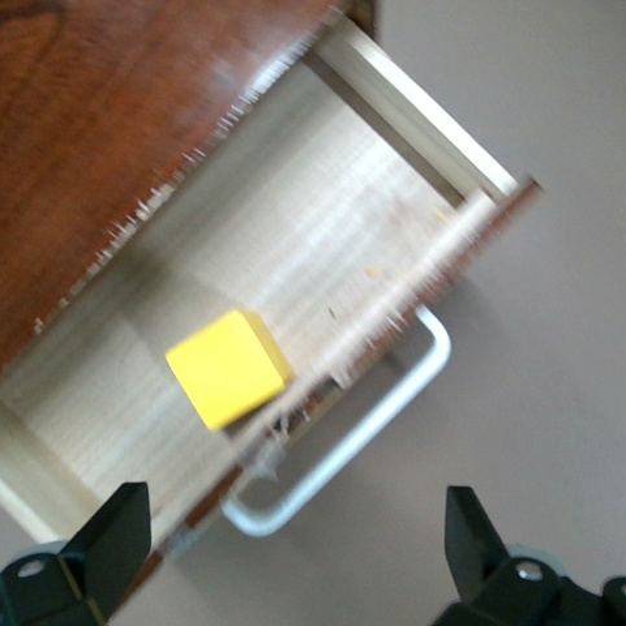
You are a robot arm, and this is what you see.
Operator: Calculate the tool-frame translation, excluding approach, that aligns the gripper with the yellow block. No need to be exact.
Robot: left 5 centimeters, then up 2 centimeters
Operator: Calculate the tool-frame translation, excluding approach, that aligns the gripper with the handle. No need to be exact.
Robot: left 3 centimeters, then down 7 centimeters
Operator: Is the yellow block beyond where the jaws end up after a 7 centimeters advance along their pointing direction? True or false?
Robot: true
Operator: If we only count the gripper's forward direction, how far is the handle from the fingertips? No need to be exact.
Robot: 11 centimeters
